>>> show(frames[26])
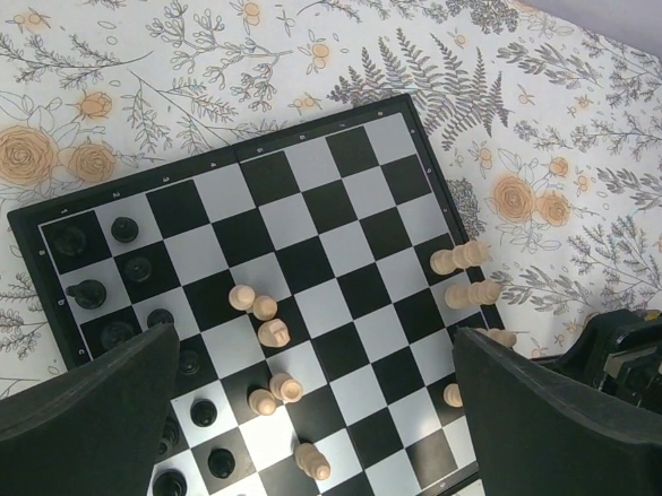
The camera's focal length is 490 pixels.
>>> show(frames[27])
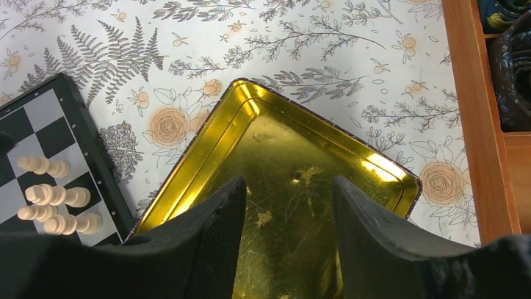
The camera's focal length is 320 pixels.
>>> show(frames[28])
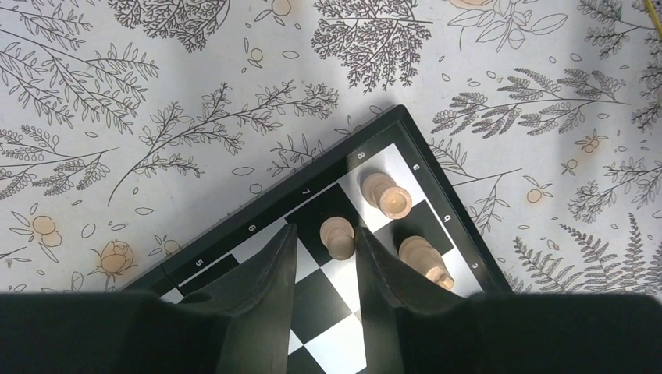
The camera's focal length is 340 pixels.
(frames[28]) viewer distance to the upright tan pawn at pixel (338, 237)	15.1 centimetres.
